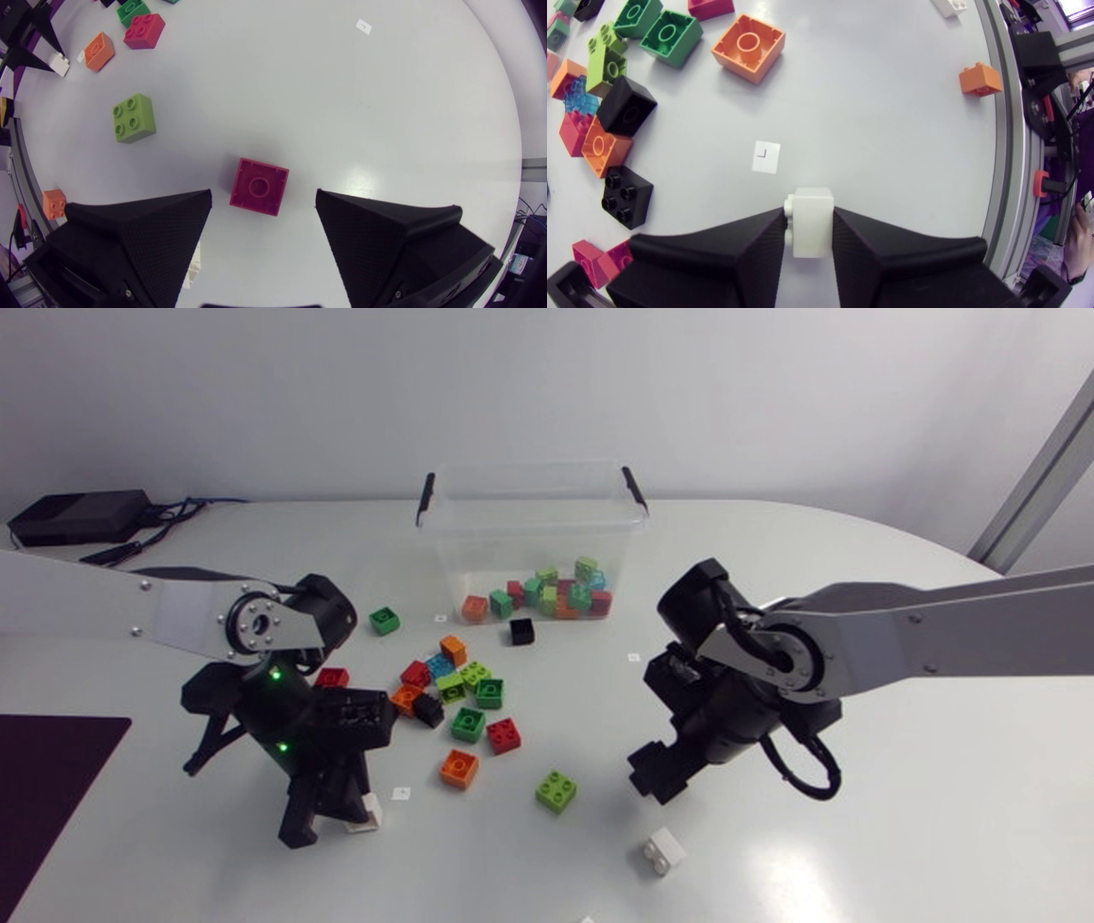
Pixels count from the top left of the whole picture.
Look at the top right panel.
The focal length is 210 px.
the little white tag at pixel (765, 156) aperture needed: 1.5 cm
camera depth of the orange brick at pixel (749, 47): 11.6 cm
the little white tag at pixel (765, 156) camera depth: 12.8 cm
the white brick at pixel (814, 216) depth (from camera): 9.2 cm
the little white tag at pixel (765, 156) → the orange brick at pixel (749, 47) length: 6.8 cm
